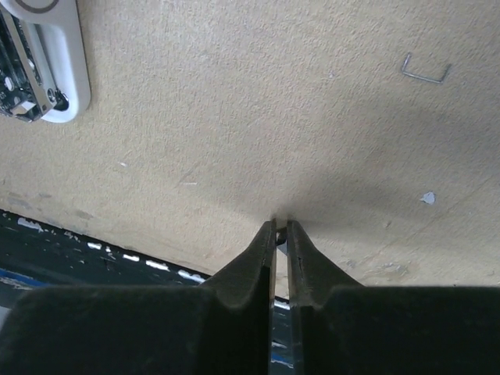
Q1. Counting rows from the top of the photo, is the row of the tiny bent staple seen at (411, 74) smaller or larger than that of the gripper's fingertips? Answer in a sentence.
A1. The row number is smaller for the tiny bent staple seen at (411, 74).

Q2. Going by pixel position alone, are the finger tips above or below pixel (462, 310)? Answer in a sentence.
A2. The finger tips appear above pixel (462, 310) in the photo.

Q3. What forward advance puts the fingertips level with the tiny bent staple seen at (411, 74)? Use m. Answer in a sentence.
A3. The approach-axis offset between the TCP and the tiny bent staple seen at (411, 74) is 0.007 m.

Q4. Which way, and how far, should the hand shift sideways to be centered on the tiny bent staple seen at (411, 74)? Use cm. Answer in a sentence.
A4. Measured left/right from the fingertips, the tiny bent staple seen at (411, 74) sits 3.9 cm right.

